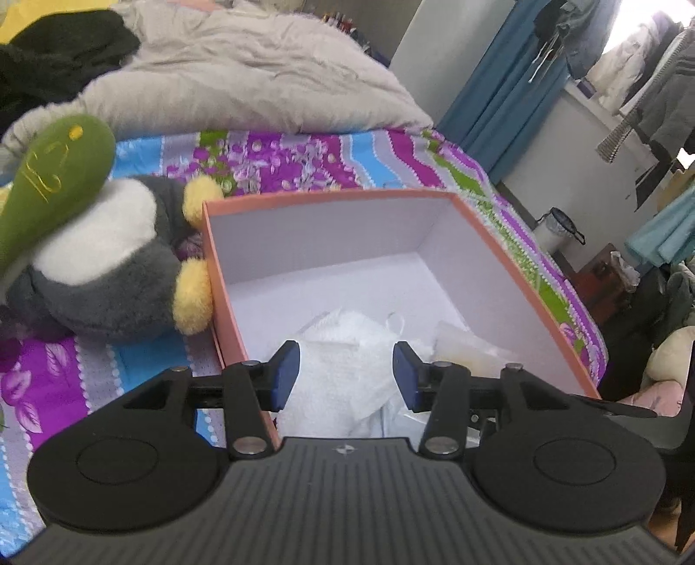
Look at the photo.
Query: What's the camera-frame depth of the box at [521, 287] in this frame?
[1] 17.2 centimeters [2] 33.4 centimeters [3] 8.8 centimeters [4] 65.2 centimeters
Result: 2
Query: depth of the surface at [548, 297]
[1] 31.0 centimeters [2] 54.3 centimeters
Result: 2
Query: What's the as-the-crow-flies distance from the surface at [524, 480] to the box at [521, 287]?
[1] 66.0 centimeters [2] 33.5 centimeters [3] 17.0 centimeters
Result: 2
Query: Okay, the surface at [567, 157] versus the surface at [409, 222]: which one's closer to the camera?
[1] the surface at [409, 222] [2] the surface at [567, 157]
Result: 1
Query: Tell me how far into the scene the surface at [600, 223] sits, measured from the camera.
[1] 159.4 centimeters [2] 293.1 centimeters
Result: 1
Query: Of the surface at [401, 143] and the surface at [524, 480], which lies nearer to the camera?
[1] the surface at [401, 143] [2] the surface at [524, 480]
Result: 2
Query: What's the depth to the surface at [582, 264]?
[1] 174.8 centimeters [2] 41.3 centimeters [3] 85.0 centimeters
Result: 1
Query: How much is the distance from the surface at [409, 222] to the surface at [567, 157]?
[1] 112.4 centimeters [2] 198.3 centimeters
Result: 2
